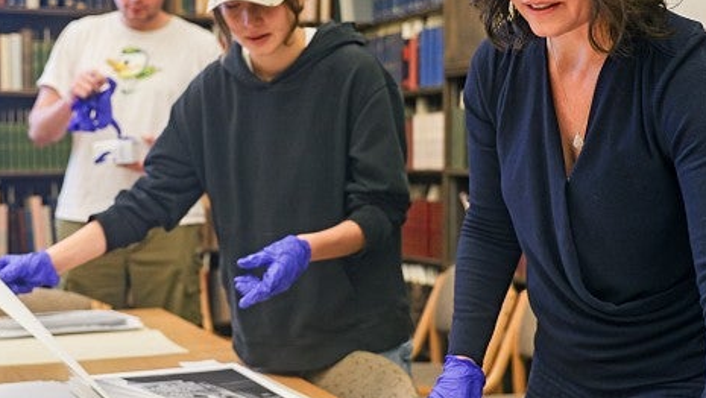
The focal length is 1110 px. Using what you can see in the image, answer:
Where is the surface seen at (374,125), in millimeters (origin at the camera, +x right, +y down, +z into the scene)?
(37, -129, 1941)

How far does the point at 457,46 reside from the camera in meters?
4.44

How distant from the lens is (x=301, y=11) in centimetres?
205

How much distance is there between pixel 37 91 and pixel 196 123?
9.51 feet

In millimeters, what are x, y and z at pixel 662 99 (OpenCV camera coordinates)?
(344, -111, 1241)

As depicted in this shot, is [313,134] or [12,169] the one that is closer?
[313,134]

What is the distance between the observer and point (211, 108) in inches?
80.8

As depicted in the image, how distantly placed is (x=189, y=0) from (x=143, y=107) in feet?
6.41

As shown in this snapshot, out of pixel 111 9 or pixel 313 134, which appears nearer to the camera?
pixel 313 134

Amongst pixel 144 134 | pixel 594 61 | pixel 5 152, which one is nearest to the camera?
pixel 594 61

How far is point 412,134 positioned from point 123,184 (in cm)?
186

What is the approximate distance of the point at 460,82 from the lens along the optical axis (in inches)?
181

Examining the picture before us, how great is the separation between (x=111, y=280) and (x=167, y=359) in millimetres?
1166

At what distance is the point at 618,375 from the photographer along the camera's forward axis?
4.59 feet

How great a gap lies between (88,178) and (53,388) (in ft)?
5.41

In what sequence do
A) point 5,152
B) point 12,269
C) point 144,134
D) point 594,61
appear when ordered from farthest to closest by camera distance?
point 5,152
point 144,134
point 12,269
point 594,61

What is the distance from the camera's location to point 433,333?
3763mm

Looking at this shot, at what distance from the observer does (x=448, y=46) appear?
449cm

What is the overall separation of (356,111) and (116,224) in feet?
1.59

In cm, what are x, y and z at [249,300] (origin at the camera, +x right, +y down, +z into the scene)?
(-17, 16, 180)

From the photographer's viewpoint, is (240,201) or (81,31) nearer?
(240,201)

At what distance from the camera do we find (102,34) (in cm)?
331

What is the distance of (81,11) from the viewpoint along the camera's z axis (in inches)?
191
